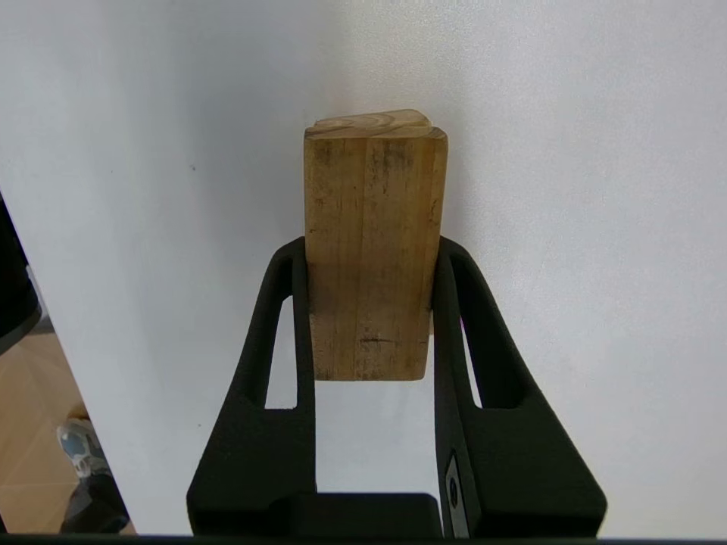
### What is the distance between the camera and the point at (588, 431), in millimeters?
approximately 220 mm

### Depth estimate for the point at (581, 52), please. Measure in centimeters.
approximately 15.8 cm

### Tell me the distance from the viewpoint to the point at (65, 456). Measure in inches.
approximately 43.5 in

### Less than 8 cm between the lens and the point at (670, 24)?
no

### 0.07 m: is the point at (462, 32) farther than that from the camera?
yes

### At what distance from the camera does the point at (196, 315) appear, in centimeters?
approximately 18.0 cm

